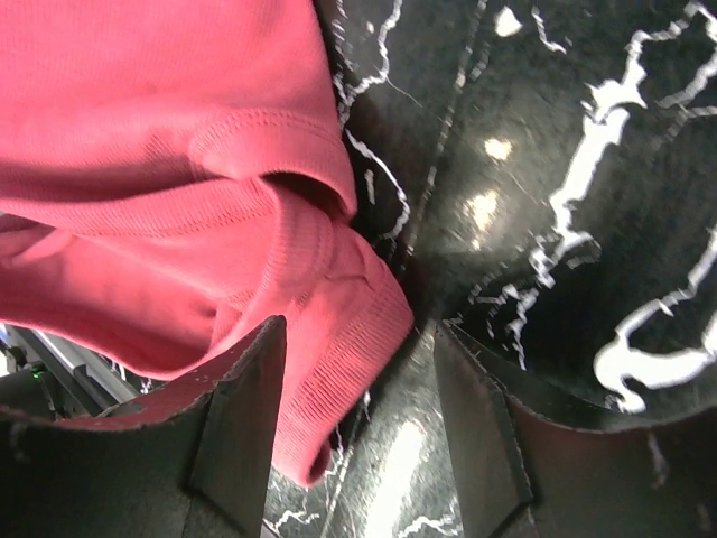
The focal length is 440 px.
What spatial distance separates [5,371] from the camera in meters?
0.42

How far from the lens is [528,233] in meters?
0.13

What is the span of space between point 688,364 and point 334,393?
106mm

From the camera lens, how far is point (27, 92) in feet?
0.53

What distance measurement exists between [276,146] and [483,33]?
6.8cm

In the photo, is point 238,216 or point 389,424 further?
point 389,424

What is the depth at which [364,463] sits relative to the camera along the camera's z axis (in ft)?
0.62

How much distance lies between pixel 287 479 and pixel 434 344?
12.4 centimetres

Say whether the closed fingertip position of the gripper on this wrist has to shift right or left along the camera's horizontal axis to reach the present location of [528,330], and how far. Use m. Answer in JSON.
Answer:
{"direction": "right", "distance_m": 0.052}

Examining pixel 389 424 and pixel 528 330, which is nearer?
pixel 528 330

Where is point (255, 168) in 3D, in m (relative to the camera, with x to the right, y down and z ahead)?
(-0.032, -0.032, 0.132)

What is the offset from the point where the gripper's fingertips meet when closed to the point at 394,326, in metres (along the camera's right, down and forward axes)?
(0.013, -0.001, 0.003)

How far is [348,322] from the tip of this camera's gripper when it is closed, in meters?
0.004

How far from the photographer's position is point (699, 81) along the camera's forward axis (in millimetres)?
99

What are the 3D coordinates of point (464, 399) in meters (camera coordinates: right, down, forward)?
(0.025, 0.031, 0.107)

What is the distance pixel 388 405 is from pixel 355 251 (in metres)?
0.07

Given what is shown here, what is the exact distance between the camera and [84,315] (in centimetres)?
22.2

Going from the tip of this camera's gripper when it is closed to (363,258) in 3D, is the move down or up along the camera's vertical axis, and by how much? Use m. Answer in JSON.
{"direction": "up", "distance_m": 0.025}

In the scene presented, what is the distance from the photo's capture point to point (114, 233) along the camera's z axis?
0.16m

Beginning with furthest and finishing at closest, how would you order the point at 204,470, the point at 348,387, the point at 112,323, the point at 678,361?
the point at 112,323
the point at 348,387
the point at 678,361
the point at 204,470

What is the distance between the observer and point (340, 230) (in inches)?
5.91

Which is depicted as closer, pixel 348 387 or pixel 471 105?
pixel 471 105

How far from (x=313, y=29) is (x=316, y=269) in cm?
8.4

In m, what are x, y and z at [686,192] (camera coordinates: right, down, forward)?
(0.078, -0.020, 0.104)

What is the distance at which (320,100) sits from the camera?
0.15m

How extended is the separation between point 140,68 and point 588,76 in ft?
0.48

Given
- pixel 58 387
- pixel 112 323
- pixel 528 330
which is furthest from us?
pixel 58 387
